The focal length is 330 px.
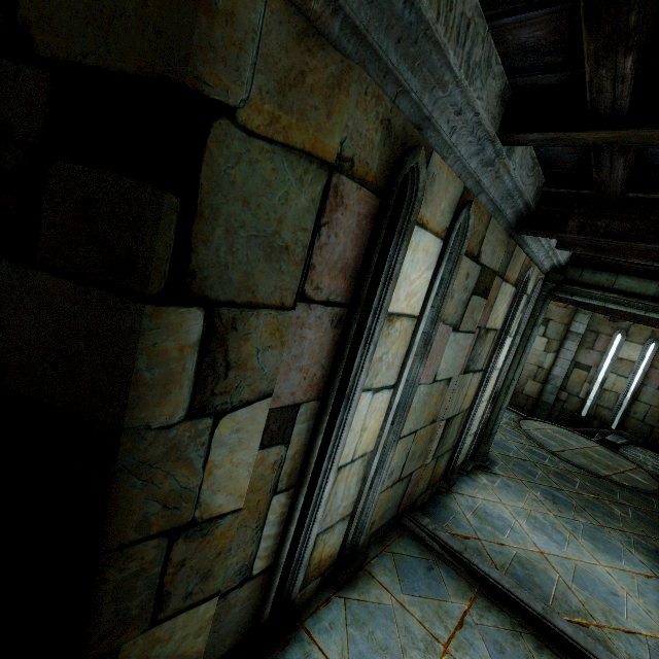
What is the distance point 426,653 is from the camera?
2852 millimetres

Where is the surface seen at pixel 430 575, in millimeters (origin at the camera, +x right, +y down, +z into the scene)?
(1128, 2731, 3664)

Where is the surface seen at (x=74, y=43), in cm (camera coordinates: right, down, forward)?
(-89, -100, 116)

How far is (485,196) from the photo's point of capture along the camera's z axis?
9.43 feet

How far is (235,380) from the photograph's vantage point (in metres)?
1.60

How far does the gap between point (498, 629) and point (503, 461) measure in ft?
14.2

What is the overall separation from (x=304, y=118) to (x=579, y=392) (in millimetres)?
15434

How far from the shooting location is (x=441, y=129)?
201 centimetres

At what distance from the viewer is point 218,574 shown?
1.95 m

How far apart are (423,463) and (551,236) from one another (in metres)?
3.05

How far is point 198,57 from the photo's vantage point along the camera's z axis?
1.11 meters

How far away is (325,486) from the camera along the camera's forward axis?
2453 millimetres

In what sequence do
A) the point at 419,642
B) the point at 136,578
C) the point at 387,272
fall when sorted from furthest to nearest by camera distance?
the point at 419,642, the point at 387,272, the point at 136,578

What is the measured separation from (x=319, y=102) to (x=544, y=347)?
14.7m

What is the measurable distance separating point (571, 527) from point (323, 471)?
5.40 m

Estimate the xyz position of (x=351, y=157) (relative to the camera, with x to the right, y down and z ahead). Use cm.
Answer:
(11, -85, 162)

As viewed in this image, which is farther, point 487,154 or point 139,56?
point 487,154

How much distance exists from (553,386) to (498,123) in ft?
45.5

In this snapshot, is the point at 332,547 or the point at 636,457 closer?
the point at 332,547

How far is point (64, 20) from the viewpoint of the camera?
1149 millimetres

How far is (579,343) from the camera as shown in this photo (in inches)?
503

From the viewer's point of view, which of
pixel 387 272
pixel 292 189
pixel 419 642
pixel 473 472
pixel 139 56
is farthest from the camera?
pixel 473 472

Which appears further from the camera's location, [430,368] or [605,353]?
[605,353]
